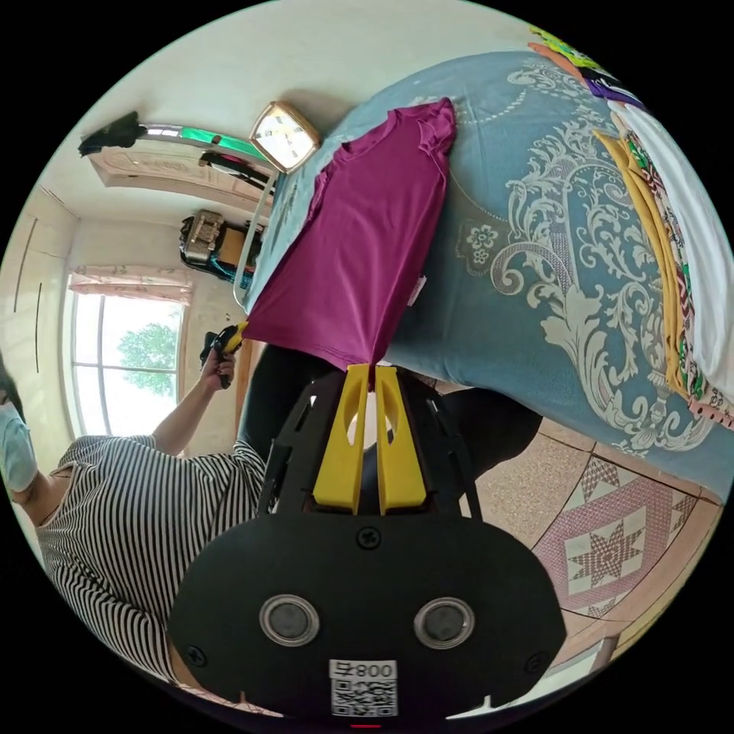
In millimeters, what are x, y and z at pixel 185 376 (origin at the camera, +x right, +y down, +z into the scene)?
(-2928, 70, 2644)

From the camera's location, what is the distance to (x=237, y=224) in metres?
1.959

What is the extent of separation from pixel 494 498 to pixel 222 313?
12.294ft

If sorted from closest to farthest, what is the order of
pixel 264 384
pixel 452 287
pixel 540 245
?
pixel 540 245 < pixel 452 287 < pixel 264 384

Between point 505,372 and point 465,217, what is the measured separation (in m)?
0.230

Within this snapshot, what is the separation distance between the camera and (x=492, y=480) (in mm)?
693

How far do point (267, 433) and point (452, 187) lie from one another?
64.4cm

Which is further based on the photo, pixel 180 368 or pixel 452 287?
pixel 180 368

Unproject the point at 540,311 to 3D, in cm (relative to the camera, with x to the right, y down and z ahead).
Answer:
(18.2, -6.5, 18.0)

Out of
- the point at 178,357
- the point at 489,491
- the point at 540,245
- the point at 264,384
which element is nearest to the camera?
the point at 540,245

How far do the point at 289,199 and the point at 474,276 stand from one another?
1120 millimetres

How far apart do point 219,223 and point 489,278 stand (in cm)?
284.3

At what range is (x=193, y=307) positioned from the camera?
2438mm

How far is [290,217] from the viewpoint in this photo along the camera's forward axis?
0.786 meters

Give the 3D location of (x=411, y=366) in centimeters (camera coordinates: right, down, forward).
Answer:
(6.5, -0.9, 33.0)

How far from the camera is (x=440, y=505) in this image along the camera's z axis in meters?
0.056

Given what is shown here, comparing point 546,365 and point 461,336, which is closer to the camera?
point 546,365

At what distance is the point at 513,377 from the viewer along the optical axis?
0.677 feet

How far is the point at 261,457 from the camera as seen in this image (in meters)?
0.460

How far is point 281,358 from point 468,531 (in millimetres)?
592

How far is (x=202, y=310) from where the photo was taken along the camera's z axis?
2547 millimetres

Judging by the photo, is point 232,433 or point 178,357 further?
point 232,433

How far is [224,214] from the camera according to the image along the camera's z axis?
5.606 feet
